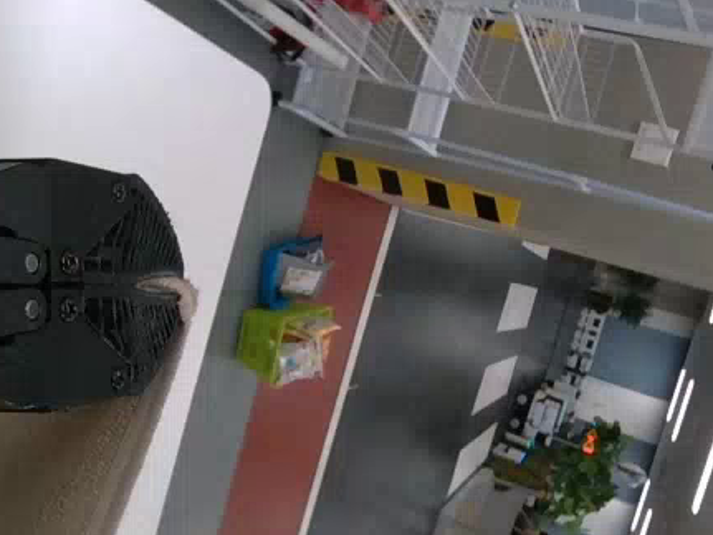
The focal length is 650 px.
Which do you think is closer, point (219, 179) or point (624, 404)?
point (219, 179)

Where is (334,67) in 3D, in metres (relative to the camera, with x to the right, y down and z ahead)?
(-0.065, -0.632, 2.077)

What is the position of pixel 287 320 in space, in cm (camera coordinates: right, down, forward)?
(-23.7, 18.5, 227.2)

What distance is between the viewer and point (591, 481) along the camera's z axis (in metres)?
8.90

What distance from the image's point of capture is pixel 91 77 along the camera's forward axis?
55.1 centimetres

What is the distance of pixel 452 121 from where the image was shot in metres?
2.34

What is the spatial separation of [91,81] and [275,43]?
1.45 m

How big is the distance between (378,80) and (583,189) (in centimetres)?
71.2

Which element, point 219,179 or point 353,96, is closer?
point 219,179

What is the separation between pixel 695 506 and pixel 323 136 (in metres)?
7.62

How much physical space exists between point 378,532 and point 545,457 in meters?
5.24

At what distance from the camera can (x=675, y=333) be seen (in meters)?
13.68

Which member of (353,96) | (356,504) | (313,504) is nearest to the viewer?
(353,96)

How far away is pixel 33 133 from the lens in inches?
20.43

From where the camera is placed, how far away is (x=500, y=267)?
5.99 meters

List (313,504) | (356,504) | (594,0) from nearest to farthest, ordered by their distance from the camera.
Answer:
(594,0) < (313,504) < (356,504)

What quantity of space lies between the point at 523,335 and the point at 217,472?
21.693 feet

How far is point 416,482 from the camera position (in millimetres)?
5383

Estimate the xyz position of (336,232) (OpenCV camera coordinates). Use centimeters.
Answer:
(-8.2, -14.9, 284.9)

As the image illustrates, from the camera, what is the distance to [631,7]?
1.97 m

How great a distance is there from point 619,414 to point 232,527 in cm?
1309.2

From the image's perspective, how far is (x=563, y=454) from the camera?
9349 mm

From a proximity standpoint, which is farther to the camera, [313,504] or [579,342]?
[579,342]
